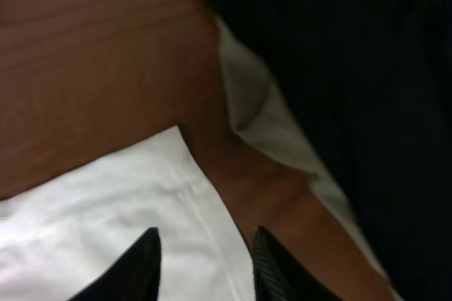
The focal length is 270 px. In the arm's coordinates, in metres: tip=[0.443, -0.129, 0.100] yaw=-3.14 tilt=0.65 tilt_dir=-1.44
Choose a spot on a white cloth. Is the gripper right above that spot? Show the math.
White cloth: pixel (33, 246)
Where the gripper would land: (219, 228)
Error right in the picture: about -0.139 m
Error up in the picture: about -0.015 m
Picture right, in the arm's axes = (cos(yaw), sin(yaw)) = (cos(-3.14), sin(-3.14)) = (-1.000, -0.002)
Picture up, in the arm's axes = (-sin(yaw), cos(yaw)) = (0.002, -1.000)
Move = error right * picture right + error up * picture up = -0.139 * (-1.000, -0.002) + (-0.015) * (0.002, -1.000) = (0.139, 0.015) m
Goal = tip + move = (0.443, -0.129) + (0.139, 0.015) = (0.582, -0.114) m
Distance to move = sqrt(0.139^2 + 0.015^2) = 0.140 m
Lined up (within 0.02 m)? 0.140 >= 0.02, so no
